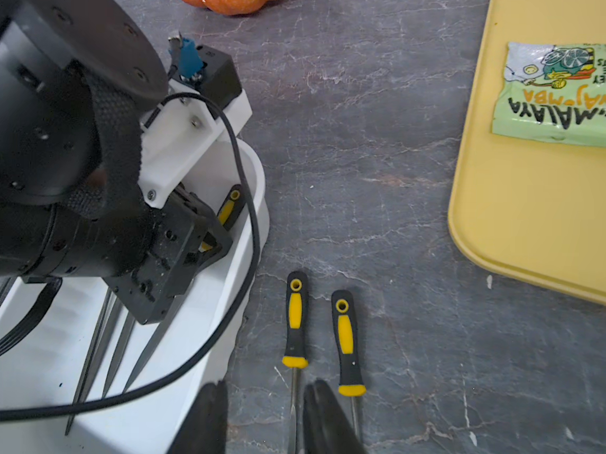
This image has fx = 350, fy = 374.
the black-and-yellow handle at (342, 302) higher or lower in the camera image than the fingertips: Higher.
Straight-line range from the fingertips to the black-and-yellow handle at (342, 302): 15.8cm.
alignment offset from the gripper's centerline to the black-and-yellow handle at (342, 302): Right by 5.2cm / down by 8.1cm.
